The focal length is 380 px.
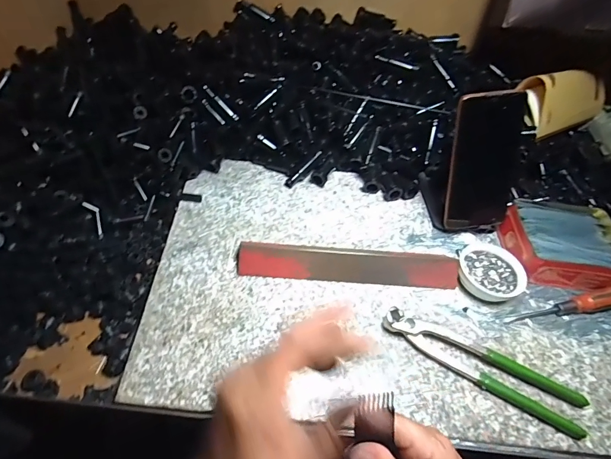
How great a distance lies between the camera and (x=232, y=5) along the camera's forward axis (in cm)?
63.1

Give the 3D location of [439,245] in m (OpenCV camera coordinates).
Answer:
(0.173, 0.021, 0.512)

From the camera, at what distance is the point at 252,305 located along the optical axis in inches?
16.49

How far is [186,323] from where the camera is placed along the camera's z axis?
395 mm

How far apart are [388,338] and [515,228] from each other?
22.6cm

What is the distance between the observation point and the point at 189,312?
15.85 inches

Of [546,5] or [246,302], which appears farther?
[546,5]

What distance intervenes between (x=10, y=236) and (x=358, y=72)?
52.9cm

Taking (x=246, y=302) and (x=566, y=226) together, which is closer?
(x=246, y=302)

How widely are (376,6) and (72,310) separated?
63.9cm

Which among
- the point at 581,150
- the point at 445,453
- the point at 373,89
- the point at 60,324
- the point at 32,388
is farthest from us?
the point at 581,150

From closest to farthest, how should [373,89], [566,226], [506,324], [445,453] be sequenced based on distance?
[445,453], [506,324], [566,226], [373,89]

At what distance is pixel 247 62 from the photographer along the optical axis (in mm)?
583

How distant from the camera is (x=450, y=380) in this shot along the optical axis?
1.311ft

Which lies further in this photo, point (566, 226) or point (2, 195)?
point (566, 226)

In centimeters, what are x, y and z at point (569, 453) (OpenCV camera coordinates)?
(24.5, 21.0, 37.6)

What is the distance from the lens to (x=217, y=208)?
19.78 inches

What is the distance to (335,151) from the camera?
0.59m

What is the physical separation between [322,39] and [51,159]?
1.462 ft

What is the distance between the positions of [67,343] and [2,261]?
117 millimetres

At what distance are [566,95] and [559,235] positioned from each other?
24.7 cm

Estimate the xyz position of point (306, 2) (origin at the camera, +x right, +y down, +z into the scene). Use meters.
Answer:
(-0.002, -0.377, 0.628)

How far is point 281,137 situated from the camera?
0.56 m
